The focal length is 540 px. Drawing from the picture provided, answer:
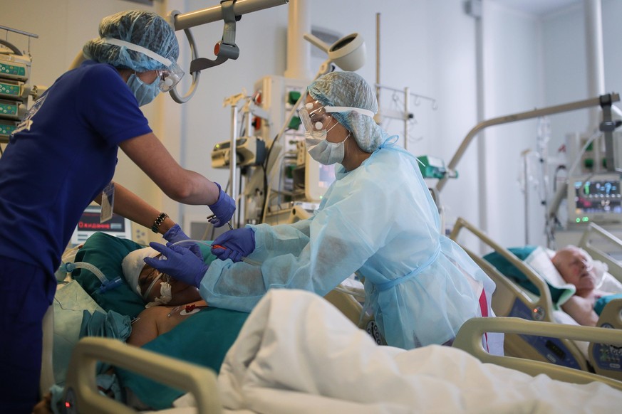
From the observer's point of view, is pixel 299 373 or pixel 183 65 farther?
pixel 183 65

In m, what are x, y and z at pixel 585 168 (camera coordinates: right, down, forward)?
(2.85, -0.40, 5.63)

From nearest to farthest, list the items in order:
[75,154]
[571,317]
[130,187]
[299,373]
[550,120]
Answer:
[299,373], [75,154], [571,317], [130,187], [550,120]

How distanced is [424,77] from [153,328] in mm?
5750

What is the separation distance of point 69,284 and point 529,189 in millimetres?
6873

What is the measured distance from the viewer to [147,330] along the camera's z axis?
169cm

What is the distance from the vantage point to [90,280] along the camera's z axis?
184cm

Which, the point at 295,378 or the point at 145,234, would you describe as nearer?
the point at 295,378

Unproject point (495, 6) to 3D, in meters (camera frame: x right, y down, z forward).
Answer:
(2.51, -2.73, 7.38)

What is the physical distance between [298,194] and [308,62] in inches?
57.9

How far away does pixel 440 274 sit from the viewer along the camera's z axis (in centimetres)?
175

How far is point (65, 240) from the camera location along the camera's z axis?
4.34ft

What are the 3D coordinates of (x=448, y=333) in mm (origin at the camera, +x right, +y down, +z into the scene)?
(429, 397, 1691)

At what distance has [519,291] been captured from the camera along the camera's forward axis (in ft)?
9.92

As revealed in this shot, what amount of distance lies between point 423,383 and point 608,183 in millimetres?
5247

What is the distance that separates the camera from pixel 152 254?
76.2 inches

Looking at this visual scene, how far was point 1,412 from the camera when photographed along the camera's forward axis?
1.12 metres

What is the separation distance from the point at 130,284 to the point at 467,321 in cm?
117

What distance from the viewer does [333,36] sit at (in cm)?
584

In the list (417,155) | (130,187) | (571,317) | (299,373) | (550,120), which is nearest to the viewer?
(299,373)

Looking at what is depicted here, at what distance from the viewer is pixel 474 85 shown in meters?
7.29

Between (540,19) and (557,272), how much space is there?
540 cm

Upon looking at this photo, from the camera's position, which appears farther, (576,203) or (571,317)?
(576,203)
